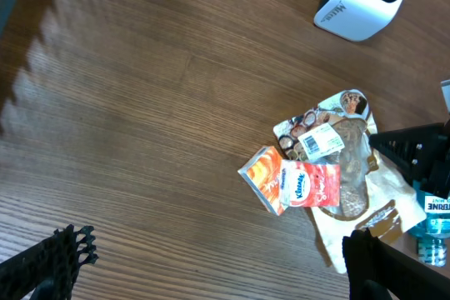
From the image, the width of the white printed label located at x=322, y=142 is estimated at 2 inches.
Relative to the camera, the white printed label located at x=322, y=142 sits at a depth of 14 inches.
